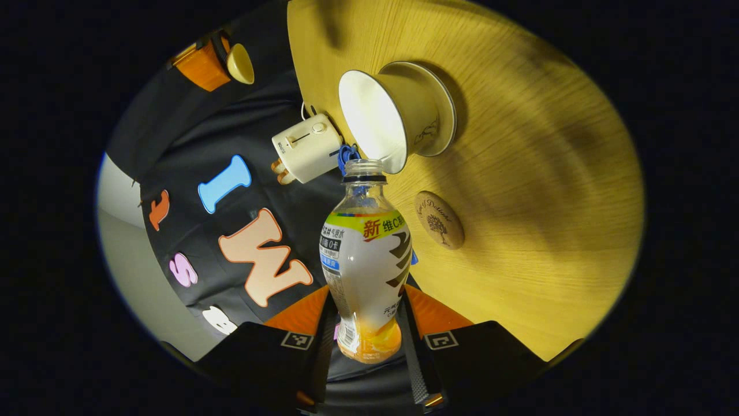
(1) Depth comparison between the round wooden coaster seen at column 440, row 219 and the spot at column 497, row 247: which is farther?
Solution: The round wooden coaster seen at column 440, row 219
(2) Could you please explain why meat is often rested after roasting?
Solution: Resting lets the juices settle back into the meat, so it stays moister when sliced.
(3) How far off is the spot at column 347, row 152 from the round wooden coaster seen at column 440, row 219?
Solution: 26.8 cm
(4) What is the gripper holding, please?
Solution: A plastic drink bottle.
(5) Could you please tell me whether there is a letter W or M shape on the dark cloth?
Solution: Yes, there is.
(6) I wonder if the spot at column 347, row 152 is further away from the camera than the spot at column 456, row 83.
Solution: Yep
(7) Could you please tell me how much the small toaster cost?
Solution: Sorry, I can't tell from the photo.
